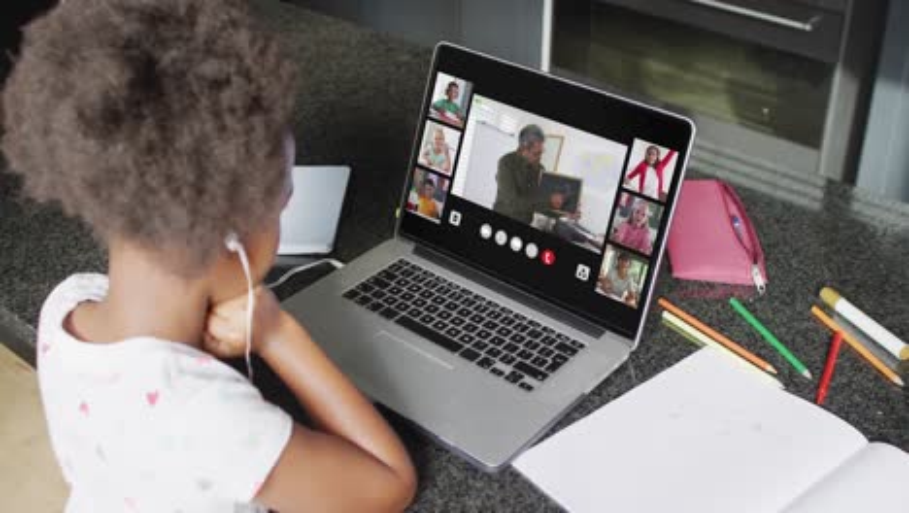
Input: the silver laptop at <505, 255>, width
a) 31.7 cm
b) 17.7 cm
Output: a
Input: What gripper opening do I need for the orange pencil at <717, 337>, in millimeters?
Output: 8 mm.
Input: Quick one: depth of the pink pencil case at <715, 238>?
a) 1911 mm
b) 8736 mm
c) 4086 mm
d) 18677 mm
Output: a
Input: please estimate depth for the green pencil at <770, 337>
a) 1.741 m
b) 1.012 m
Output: a
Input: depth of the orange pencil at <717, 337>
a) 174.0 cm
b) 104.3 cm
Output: a
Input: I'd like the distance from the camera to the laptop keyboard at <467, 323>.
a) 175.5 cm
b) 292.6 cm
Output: a
